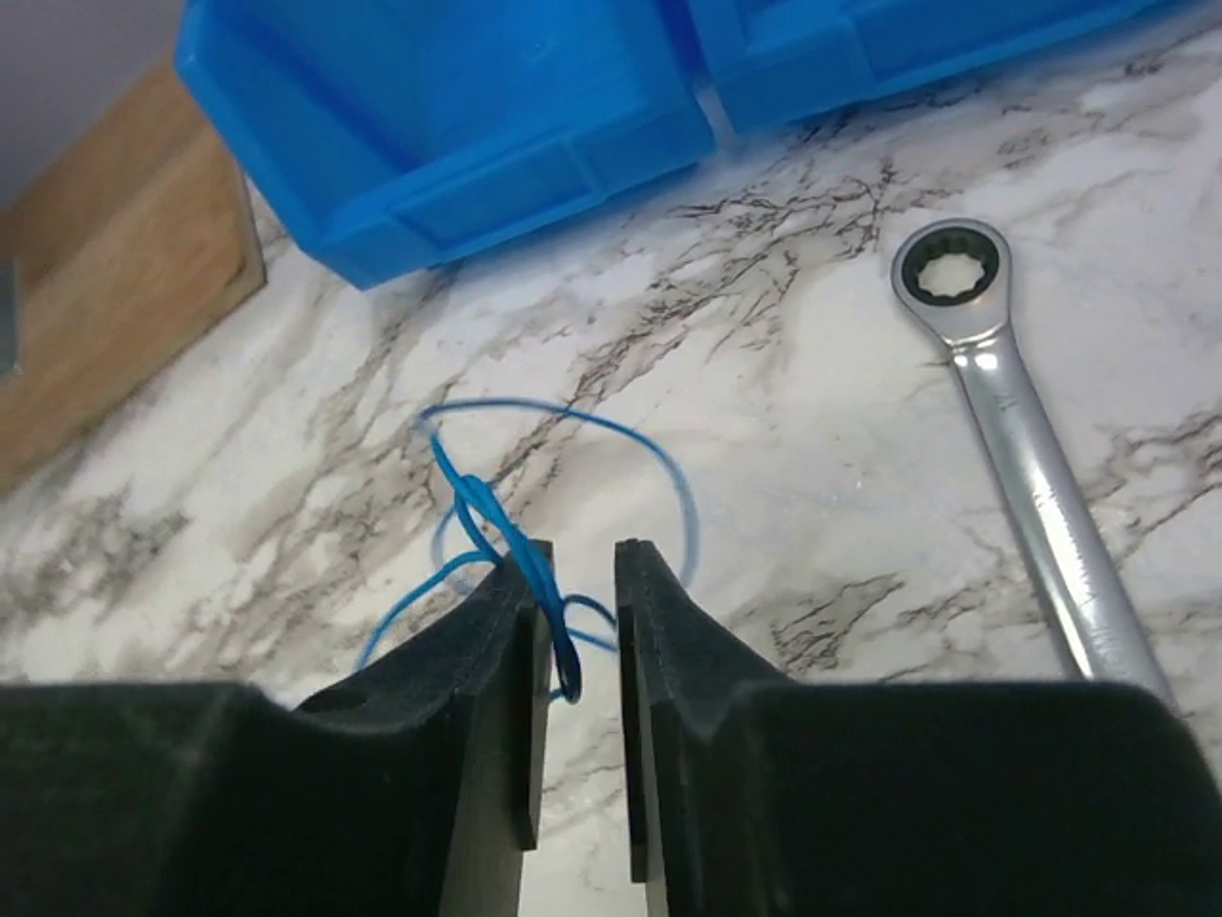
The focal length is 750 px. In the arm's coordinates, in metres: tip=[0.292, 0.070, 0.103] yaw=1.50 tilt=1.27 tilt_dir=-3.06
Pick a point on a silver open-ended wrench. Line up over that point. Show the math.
Silver open-ended wrench: pixel (1079, 587)
Spot straight below the gripper: (731, 623)
Gap right in the image: about 0.091 m
Gap up in the image: about 0.000 m
Image right, in the arm's axes = (cos(yaw), sin(yaw)) = (cos(1.50), sin(1.50)) = (0.071, 0.997)
Image up, in the arm's axes = (-sin(yaw), cos(yaw)) = (-0.997, 0.071)
Move = gap right * image right + gap up * image up = 0.091 * (0.071, 0.997) + 0.000 * (-0.997, 0.071) = (0.006, 0.091) m
Target = tip + move = (0.292, 0.070) + (0.006, 0.091) = (0.298, 0.161) m
Length of the move = sqrt(0.006^2 + 0.091^2) = 0.091 m
Lined up before the move (within 0.02 m)? 0.091 >= 0.02, so no
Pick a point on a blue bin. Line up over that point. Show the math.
Blue bin: pixel (413, 134)
Spot straight below the gripper: (731, 623)
Gap right in the image: about -0.126 m
Gap up in the image: about 0.227 m
Image right, in the arm's axes = (cos(yaw), sin(yaw)) = (cos(1.50), sin(1.50)) = (0.071, 0.997)
Image up, in the arm's axes = (-sin(yaw), cos(yaw)) = (-0.997, 0.071)
Move = gap right * image right + gap up * image up = -0.126 * (0.071, 0.997) + 0.227 * (-0.997, 0.071) = (-0.235, -0.110) m
Target = tip + move = (0.292, 0.070) + (-0.235, -0.110) = (0.057, -0.040) m
Length of the move = sqrt((-0.235)^2 + (-0.110)^2) = 0.259 m
Lined up before the move (within 0.02 m)? 0.259 >= 0.02, so no
